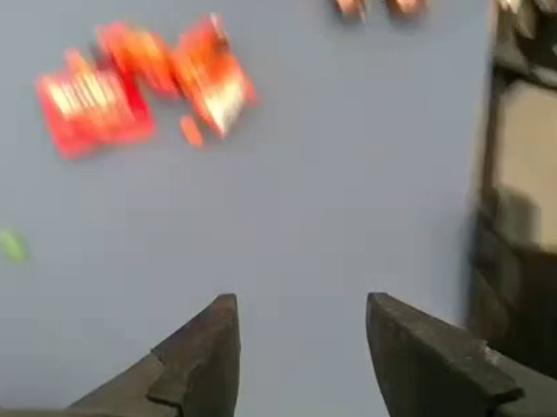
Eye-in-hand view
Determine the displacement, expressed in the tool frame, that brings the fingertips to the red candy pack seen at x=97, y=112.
Left by 15.3 cm, up by 2.9 cm, forward by 30.2 cm
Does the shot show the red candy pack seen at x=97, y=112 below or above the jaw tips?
Above
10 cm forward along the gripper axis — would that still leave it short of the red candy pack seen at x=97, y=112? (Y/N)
Y
